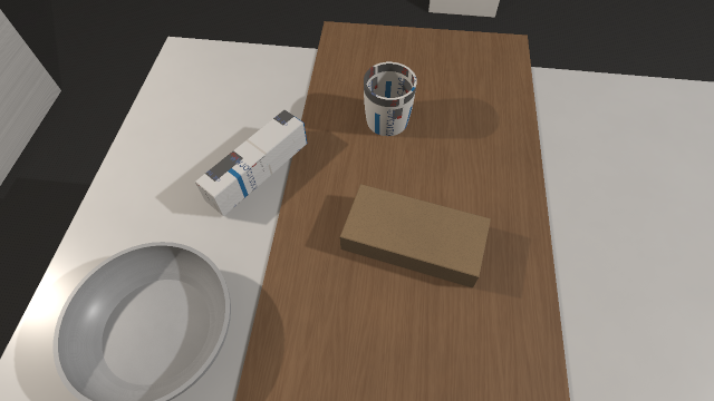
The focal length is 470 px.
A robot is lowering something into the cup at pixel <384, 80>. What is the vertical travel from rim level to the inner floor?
0.06 m

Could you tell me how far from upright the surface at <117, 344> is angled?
90 deg

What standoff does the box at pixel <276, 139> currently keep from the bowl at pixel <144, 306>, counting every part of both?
0.05 m

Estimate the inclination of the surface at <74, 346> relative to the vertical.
35 deg

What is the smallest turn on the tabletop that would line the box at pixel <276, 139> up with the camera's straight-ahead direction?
41 deg

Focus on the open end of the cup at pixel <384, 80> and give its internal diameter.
0.05 m

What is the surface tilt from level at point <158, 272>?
37 deg

